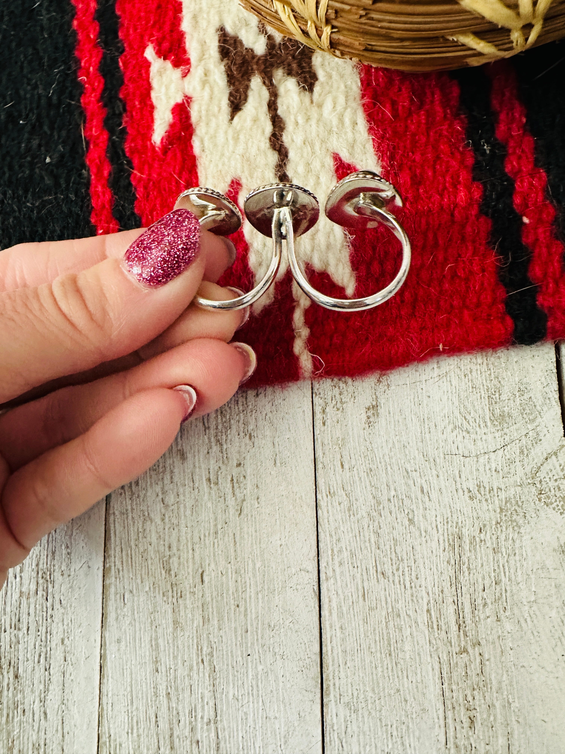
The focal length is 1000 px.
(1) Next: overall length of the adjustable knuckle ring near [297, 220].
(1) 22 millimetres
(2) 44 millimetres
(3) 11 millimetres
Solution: 2
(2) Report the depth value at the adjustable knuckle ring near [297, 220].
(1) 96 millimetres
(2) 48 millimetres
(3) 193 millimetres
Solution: 3
